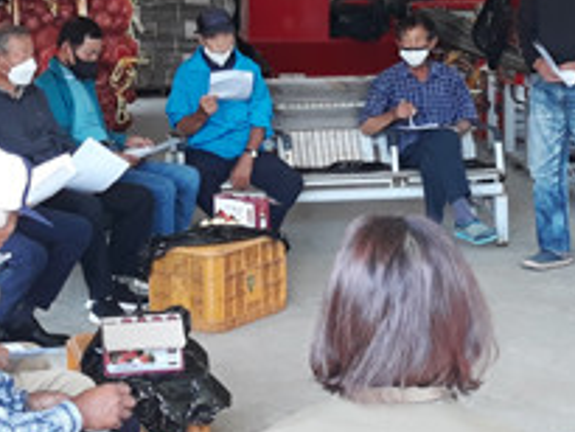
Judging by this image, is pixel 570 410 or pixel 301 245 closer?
pixel 570 410

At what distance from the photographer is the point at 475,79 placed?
38.7ft

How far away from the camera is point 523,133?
37.1ft

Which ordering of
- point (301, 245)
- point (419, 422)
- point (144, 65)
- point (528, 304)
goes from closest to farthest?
point (419, 422) < point (528, 304) < point (301, 245) < point (144, 65)

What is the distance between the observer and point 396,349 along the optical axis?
2050 millimetres

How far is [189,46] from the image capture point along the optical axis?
55.7 feet

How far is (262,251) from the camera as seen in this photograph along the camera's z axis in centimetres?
661

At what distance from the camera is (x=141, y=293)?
270 inches

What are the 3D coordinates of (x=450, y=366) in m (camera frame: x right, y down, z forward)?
(0.21, 0.20, 2.08)

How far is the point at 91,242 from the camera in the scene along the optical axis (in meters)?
6.52

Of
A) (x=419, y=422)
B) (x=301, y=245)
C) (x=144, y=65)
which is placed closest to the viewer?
(x=419, y=422)

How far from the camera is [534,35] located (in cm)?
721

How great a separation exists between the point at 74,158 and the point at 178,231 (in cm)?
123

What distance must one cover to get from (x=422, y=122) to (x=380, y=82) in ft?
1.03

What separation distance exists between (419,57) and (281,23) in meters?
7.73

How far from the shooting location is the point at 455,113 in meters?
7.98

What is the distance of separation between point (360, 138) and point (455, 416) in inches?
245

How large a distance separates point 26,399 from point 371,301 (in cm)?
148

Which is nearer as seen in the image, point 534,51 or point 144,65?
point 534,51

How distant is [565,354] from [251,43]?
9671 millimetres

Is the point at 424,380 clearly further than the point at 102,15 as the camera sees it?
No

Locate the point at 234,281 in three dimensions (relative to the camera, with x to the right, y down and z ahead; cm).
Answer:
(-22, 27, 641)

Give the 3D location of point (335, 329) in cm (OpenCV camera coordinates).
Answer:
(6, 15, 210)
